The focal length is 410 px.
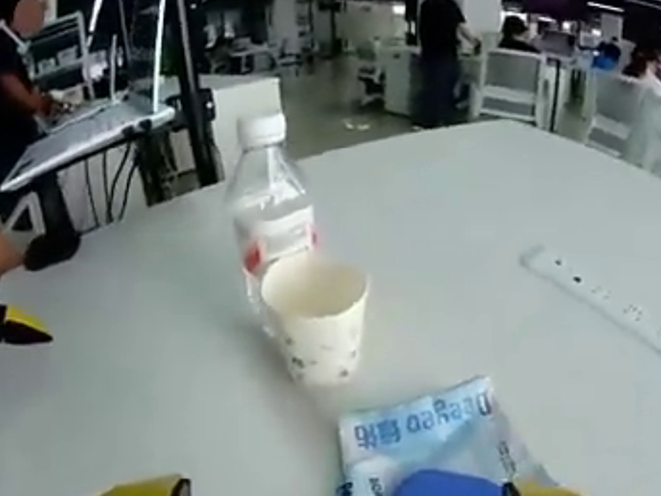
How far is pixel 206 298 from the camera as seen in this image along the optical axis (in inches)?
15.03

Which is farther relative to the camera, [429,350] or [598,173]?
[598,173]

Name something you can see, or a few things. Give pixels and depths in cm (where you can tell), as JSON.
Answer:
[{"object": "cup", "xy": [316, 318]}, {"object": "white power strip", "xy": [640, 329], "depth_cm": 29.7}]

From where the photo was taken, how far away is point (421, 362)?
294mm

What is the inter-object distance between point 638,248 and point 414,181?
1.123 ft

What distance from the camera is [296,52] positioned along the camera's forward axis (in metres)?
4.89

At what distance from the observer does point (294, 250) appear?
0.934 feet

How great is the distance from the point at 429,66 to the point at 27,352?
3.63 metres

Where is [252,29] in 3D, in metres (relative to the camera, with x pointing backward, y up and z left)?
(-4.752, 2.925, 1.024)

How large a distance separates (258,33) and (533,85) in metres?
3.77

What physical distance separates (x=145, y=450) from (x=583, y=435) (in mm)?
308

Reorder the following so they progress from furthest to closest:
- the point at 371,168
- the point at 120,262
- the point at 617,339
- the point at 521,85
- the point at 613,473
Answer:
the point at 521,85
the point at 371,168
the point at 120,262
the point at 617,339
the point at 613,473

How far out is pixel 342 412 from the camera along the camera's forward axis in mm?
259

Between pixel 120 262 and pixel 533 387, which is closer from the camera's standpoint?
pixel 533 387

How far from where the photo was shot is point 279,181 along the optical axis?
10.49 inches

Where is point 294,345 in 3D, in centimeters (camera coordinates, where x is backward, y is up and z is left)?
(-24.6, -6.0, 2.2)

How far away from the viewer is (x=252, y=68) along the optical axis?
15.849 feet

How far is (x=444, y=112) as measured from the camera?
3356mm
